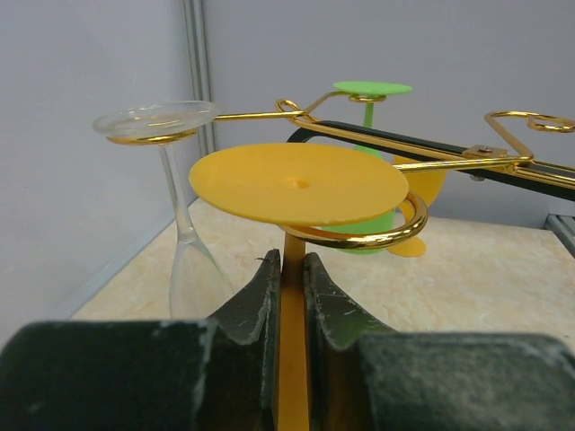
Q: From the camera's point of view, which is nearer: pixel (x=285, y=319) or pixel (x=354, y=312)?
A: pixel (x=354, y=312)
